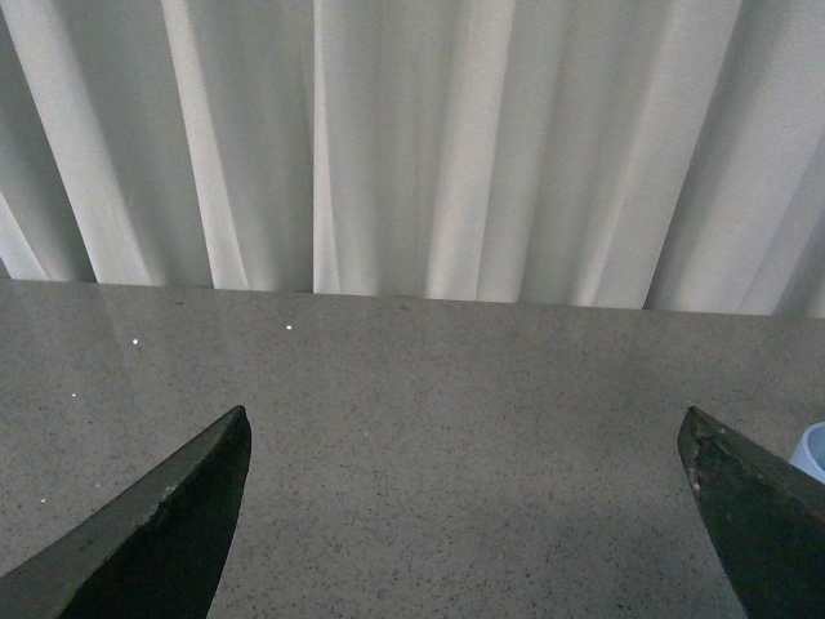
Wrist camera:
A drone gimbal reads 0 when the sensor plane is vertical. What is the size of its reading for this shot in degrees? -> about 31 deg
